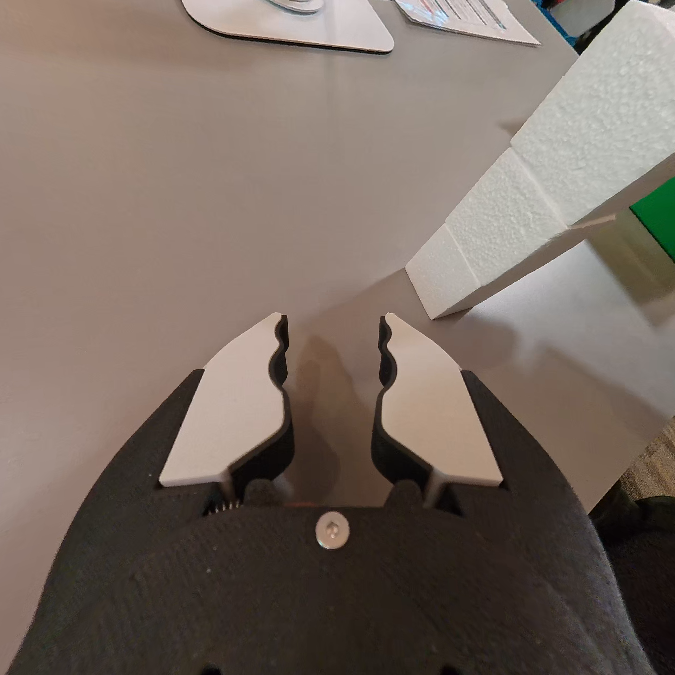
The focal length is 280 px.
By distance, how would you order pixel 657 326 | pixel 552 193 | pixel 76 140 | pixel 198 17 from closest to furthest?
pixel 552 193, pixel 76 140, pixel 198 17, pixel 657 326

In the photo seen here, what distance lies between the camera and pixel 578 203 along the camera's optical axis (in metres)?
0.118

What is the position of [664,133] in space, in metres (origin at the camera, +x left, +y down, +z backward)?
(-0.108, -0.067, -0.093)

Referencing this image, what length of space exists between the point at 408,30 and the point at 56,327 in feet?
1.649

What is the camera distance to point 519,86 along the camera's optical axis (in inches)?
15.75

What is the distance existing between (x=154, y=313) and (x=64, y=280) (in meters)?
0.046

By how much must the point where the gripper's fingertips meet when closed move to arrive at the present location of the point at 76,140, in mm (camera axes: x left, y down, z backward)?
(161, -113, -32)

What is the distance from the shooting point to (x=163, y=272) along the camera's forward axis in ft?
0.538

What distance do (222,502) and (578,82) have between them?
0.183m

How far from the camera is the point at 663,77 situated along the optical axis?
0.296 feet

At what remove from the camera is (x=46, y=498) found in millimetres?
117

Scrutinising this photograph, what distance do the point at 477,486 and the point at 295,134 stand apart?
275 mm

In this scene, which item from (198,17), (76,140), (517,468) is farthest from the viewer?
(198,17)

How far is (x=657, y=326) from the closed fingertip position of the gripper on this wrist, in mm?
366

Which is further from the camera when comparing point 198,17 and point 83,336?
point 198,17

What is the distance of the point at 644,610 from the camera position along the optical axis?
0.184 meters

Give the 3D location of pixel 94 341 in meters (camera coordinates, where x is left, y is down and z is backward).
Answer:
(0.122, 0.002, -0.142)

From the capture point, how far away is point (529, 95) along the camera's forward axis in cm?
40.0

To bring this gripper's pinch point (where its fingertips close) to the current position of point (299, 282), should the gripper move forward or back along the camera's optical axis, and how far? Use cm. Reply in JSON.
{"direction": "forward", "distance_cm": 4.4}

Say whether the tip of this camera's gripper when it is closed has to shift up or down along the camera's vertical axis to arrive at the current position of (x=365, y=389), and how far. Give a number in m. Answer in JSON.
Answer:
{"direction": "down", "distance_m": 0.042}

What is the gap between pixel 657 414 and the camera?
0.246 meters

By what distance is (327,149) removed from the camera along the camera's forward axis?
241 millimetres

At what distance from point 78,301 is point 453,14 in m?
0.612

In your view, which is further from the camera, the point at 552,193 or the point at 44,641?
the point at 552,193

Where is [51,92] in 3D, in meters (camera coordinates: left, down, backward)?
(0.184, -0.158, -0.183)

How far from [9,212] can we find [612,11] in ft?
11.432

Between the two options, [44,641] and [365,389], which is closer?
[44,641]
